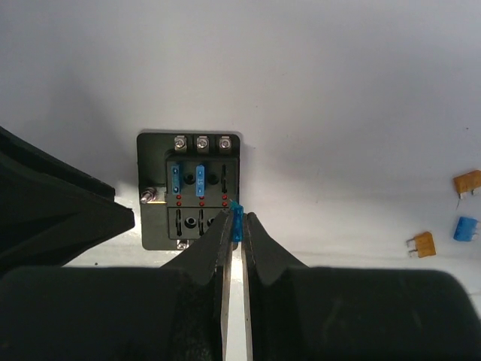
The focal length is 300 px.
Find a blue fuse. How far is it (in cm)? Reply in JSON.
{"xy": [467, 229], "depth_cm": 22.7}
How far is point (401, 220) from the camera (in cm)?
22.6
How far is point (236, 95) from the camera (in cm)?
20.2
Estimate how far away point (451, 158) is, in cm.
21.7
